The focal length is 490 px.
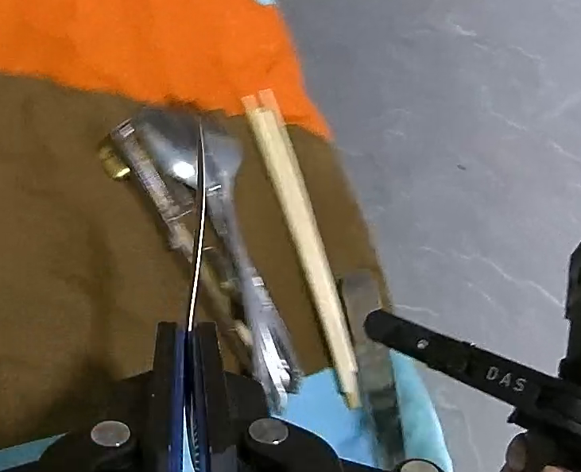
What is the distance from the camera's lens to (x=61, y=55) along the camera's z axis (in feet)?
0.700

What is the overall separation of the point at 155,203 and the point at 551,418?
0.205 metres

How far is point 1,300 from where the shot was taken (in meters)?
0.151

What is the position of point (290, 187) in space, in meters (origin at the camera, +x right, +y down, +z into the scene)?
(0.000, -0.029, 0.300)

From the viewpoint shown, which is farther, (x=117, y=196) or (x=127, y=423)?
(x=117, y=196)

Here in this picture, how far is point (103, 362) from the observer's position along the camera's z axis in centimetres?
16.9

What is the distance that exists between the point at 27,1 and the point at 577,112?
73.5cm

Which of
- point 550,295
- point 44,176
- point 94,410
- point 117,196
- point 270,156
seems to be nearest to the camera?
point 94,410

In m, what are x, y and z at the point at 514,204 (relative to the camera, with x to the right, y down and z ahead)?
(0.364, -0.045, 0.730)

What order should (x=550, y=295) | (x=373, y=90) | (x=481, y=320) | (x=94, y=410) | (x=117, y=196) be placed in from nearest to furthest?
1. (x=94, y=410)
2. (x=117, y=196)
3. (x=550, y=295)
4. (x=481, y=320)
5. (x=373, y=90)

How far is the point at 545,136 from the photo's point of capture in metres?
0.686

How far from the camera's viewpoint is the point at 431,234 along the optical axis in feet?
2.703

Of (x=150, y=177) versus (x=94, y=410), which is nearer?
(x=94, y=410)

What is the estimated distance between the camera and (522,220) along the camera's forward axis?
0.723 meters

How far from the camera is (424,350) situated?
23.8 centimetres

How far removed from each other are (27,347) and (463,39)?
800mm

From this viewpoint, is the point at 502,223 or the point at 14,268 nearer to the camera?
the point at 14,268

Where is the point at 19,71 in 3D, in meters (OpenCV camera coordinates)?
(-0.122, -0.076, 0.191)

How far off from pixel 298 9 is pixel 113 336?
36.20 inches

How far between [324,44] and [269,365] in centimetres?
82.3

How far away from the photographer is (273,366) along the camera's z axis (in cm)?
22.2

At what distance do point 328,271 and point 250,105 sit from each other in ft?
0.393

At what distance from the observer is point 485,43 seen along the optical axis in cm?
72.3
